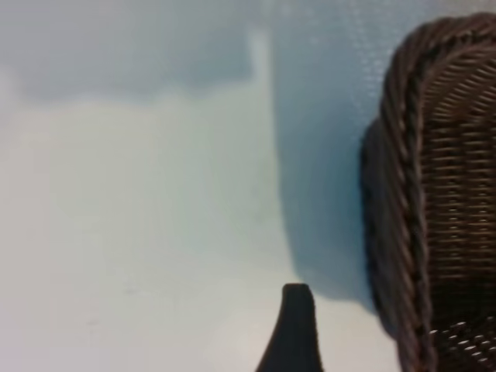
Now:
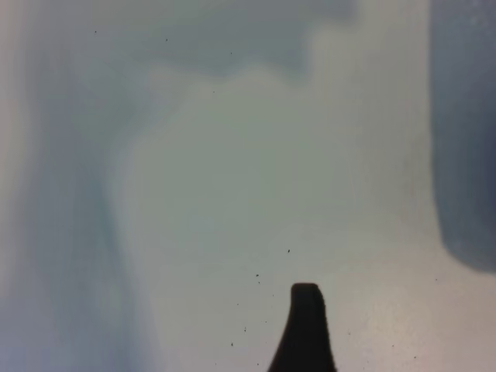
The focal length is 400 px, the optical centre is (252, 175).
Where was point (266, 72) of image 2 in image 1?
[112, 64]
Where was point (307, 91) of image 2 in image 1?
[162, 91]
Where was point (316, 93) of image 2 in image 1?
[173, 95]
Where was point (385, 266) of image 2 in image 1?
[245, 298]
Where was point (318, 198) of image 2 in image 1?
[172, 220]
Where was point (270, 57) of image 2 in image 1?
[117, 47]
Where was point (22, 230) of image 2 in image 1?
out of view
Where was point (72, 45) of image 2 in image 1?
out of view
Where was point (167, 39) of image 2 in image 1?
out of view
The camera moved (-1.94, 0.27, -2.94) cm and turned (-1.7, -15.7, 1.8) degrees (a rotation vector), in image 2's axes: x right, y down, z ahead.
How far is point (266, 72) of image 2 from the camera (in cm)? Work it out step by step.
Match in image 1: (112, 64)
Lens distortion: small
Corrected for the turn = (112, 64) rotated by (1.7, 15.7, -1.8) degrees = (223, 60)
Shift in x = 223 - 266 = -43 px
Pixels from centre = 223 - 252 = -29 px
Depth = (focal length * move right - pixels from centre * move ahead) / shift = (400 * (-1.94) - (-29) * (-2.94)) / (-43) = (-776 - 85.26) / (-43) = -861.26 / (-43) = 20.0 cm
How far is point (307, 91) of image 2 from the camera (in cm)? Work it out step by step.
Match in image 1: (162, 91)
Lens distortion: small
Corrected for the turn = (162, 91) rotated by (1.7, 15.7, -1.8) degrees = (270, 82)
Shift in x = 270 - 307 = -37 px
Pixels from centre = 270 - 252 = 18 px
Depth = (focal length * move right - pixels from centre * move ahead) / shift = (400 * (-1.94) - 18 * (-2.94)) / (-37) = (-776 - (-52.92)) / (-37) = -723.08 / (-37) = 19.5 cm
